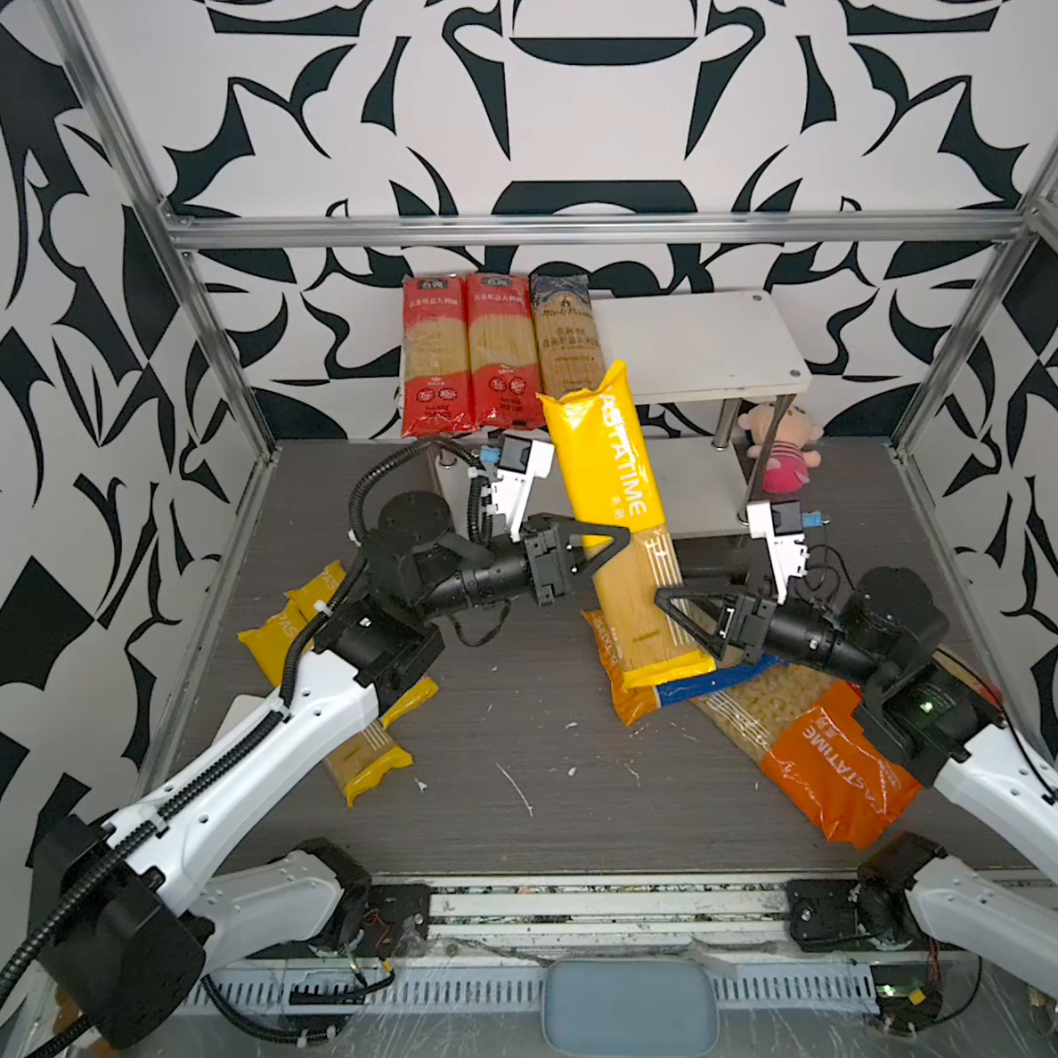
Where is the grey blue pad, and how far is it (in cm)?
(590, 1004), 68.0 cm
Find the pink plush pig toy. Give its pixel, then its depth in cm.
(794, 456), 114.7 cm
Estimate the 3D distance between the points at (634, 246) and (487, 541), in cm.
61.9
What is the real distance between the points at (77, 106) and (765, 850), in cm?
121.5
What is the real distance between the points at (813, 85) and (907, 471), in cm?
71.5
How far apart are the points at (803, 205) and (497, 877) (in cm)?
97.5
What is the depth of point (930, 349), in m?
1.15
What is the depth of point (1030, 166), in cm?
91.0
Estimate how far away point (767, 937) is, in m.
0.75
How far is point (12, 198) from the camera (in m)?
0.71
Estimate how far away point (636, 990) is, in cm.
68.7
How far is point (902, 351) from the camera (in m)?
1.15
